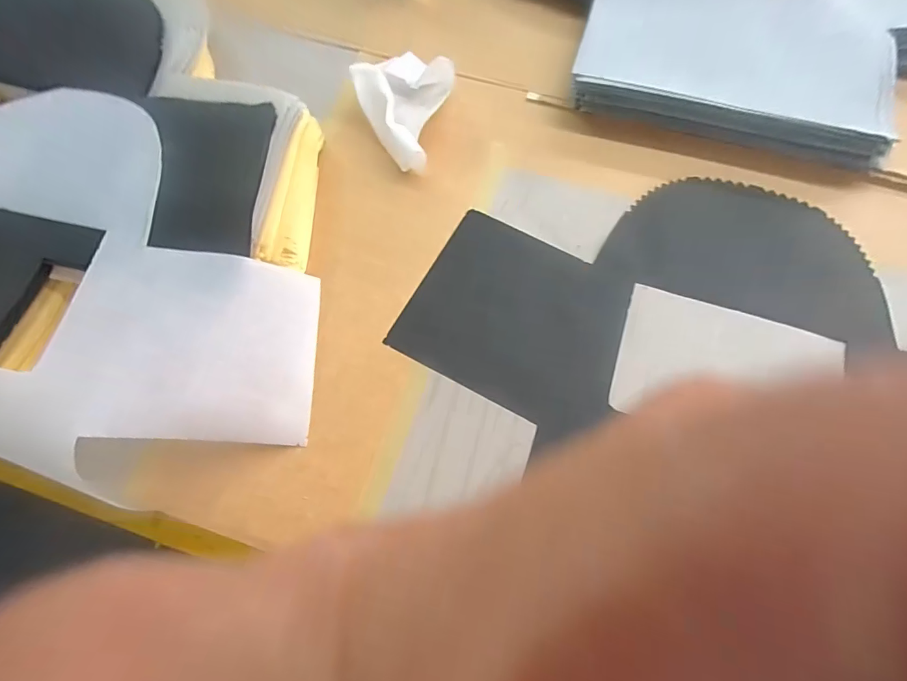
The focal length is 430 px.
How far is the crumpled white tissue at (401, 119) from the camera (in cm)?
40.4
